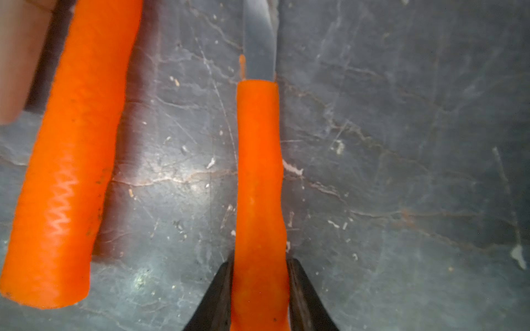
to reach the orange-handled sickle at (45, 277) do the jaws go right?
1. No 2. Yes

1.

